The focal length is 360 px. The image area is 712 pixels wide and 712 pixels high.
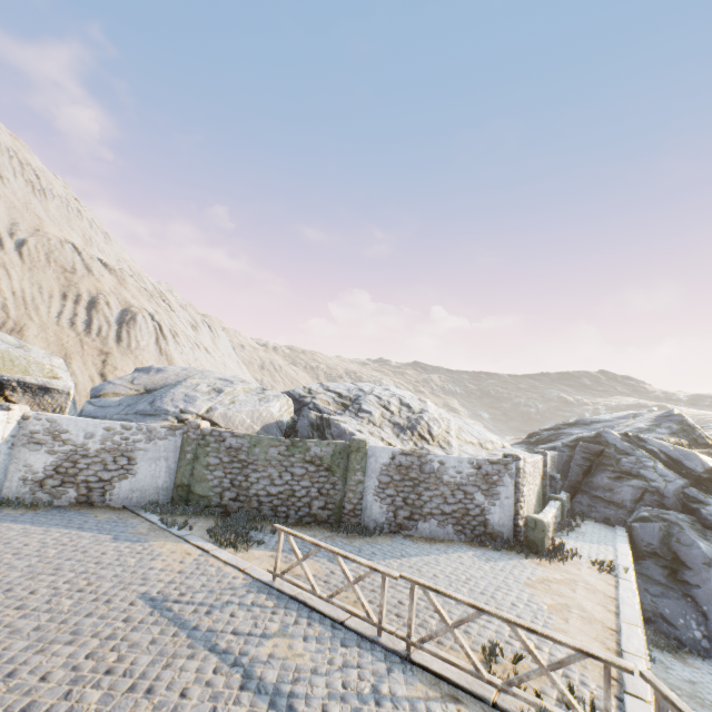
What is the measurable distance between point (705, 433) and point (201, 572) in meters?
31.9

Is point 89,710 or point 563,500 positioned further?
point 563,500

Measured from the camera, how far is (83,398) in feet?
92.9

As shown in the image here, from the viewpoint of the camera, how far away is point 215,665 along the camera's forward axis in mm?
5598

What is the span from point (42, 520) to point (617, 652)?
15165 millimetres

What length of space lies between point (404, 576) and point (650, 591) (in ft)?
48.1

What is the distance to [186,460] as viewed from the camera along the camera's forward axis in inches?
522

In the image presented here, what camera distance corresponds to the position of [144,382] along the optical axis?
740 inches

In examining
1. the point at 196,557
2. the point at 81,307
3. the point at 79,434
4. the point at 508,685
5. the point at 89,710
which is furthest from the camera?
the point at 81,307

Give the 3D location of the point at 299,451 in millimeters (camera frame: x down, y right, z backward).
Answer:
(3574, -2111, -13375)

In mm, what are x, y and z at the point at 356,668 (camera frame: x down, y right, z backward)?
(5143, 9, -5867)

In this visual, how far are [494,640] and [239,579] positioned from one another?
18.6ft

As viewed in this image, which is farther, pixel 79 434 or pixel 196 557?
pixel 79 434

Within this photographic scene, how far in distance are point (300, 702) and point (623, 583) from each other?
995cm

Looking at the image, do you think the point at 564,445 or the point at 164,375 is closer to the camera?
the point at 164,375

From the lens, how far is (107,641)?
5.89 metres

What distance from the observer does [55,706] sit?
4.60 m

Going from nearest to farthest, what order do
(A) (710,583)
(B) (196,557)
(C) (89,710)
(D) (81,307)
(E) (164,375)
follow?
(C) (89,710) < (B) (196,557) < (A) (710,583) < (E) (164,375) < (D) (81,307)

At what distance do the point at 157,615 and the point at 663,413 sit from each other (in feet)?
100

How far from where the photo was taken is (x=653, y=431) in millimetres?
22922

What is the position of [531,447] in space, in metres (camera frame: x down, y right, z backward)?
(7.66, 14.62, -29.70)

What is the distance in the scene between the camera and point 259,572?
873cm

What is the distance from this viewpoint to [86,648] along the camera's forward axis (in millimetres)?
5695
